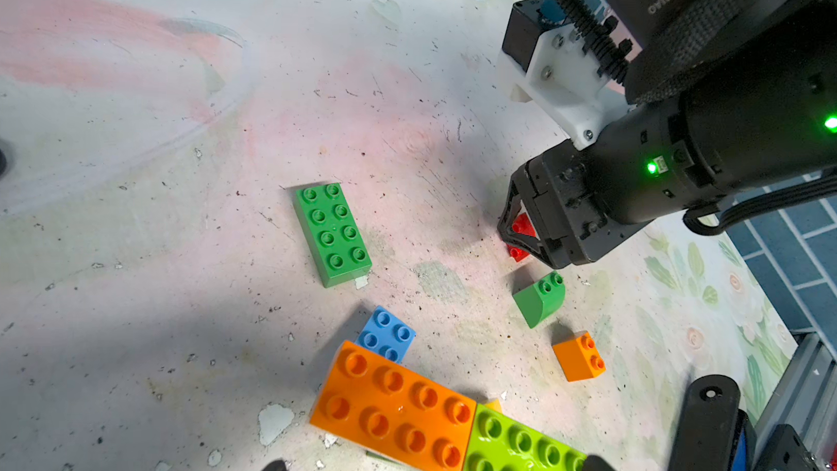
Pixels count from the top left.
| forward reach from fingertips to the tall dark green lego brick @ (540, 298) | 176 millimeters. |
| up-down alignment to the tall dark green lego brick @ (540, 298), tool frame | 60 millimeters down. |
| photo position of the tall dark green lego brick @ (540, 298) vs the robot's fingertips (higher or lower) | Higher. |
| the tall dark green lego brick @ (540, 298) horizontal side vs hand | Right. |
